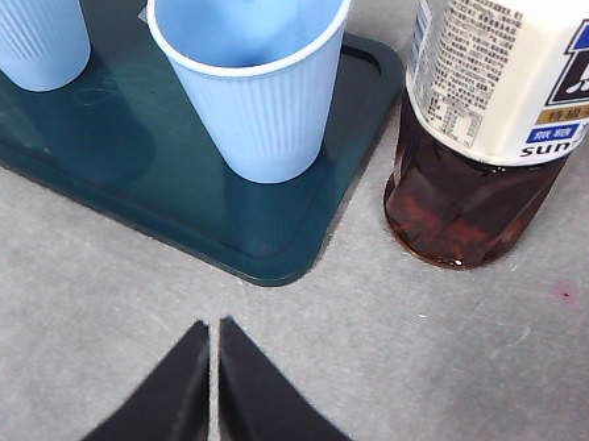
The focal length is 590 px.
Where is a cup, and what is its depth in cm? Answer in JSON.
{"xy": [248, 7], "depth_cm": 28.7}
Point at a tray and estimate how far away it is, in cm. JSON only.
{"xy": [119, 142], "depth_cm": 34.3}
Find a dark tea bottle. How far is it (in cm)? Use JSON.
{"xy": [514, 66], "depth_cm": 16.0}
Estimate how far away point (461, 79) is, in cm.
17.7
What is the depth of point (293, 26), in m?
0.288
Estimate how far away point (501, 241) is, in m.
0.260
